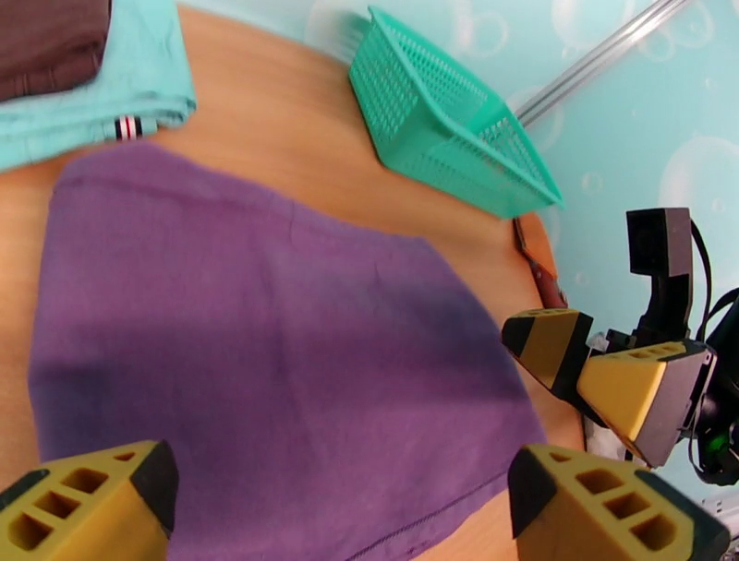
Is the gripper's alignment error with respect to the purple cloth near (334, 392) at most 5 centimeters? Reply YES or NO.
NO
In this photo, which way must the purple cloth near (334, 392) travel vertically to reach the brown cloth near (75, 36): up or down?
up
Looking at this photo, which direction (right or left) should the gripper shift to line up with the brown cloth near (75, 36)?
left
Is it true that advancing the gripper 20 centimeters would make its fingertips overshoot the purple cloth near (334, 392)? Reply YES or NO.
YES
